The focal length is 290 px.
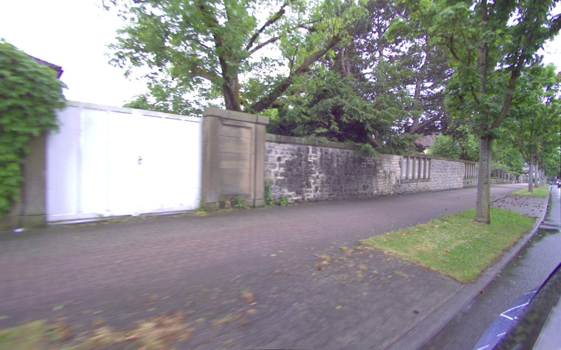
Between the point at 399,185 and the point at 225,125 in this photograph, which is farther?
the point at 399,185

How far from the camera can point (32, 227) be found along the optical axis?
4842mm

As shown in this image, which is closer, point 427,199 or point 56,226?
point 56,226

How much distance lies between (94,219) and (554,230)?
448 inches

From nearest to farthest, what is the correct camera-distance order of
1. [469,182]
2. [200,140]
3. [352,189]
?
1. [200,140]
2. [352,189]
3. [469,182]

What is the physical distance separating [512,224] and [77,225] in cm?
1058

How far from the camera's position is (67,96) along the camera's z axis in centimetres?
508

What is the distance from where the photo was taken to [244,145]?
7.76 m

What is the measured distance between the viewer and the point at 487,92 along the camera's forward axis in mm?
8365

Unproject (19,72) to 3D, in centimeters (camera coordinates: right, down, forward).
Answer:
(-414, -153, 467)

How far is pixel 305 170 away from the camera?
9.48 m

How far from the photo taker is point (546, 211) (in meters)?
12.0

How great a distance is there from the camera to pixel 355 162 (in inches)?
456

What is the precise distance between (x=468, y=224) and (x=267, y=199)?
5.43 metres

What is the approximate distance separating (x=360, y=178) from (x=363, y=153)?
118cm

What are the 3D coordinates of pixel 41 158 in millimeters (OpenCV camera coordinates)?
(-4000, -213, 4937)

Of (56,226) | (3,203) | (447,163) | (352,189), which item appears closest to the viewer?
(3,203)

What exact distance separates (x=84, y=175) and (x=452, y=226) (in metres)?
8.47

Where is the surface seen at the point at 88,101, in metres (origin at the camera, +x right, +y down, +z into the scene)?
(-3.63, -1.30, 5.61)

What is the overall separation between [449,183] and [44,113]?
77.5 ft

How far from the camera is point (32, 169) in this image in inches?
192

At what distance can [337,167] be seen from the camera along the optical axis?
10.8 m

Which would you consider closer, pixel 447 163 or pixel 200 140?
pixel 200 140
